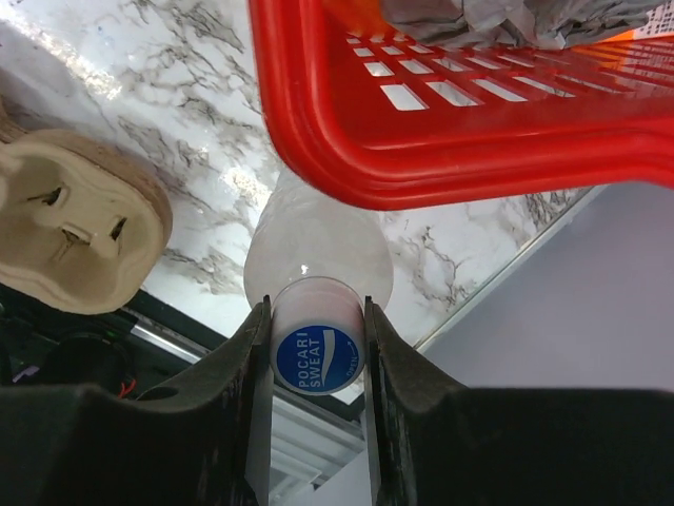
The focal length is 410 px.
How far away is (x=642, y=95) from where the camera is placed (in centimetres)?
11.7

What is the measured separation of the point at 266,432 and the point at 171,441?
7.1 cm

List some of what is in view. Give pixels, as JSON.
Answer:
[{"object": "clear Pocari Sweat bottle", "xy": [317, 353]}]

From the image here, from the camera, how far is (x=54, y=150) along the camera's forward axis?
230mm

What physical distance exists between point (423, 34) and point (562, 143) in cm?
12.1

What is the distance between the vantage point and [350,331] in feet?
0.406

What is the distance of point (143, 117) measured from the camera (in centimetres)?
29.4

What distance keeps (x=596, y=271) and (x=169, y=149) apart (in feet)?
1.247

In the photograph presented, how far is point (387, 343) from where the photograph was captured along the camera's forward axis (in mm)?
101

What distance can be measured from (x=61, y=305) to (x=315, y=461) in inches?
13.45

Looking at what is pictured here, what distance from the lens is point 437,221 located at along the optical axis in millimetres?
369

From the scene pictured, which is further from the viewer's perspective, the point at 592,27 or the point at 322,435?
the point at 322,435

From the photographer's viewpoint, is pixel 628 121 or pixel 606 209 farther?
pixel 606 209

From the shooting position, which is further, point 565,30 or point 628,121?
point 565,30

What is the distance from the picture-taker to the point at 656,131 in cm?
9.6

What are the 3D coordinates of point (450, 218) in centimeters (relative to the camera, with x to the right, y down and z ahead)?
(9.9, -3.3, 37.0)

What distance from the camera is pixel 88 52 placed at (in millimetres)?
271

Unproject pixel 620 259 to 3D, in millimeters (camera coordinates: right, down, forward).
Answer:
(250, 4, 363)
